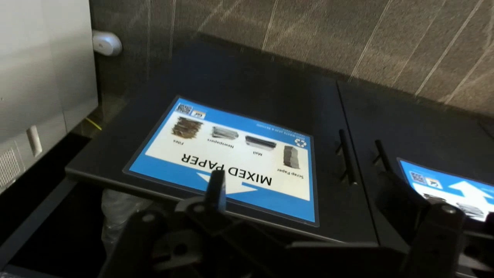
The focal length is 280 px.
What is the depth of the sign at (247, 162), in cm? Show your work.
Real span: about 28.8 cm
Endpoints: (152, 135), (315, 182)
Span in the image = sqrt((315 - 152)^2 + (182 - 135)^2) = 170 px
Distance = focal length * real span / span in the image = 280 * 28.8 / 170 = 47.4 cm
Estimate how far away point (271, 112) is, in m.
0.638
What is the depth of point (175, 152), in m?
0.455
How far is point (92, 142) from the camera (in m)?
0.429
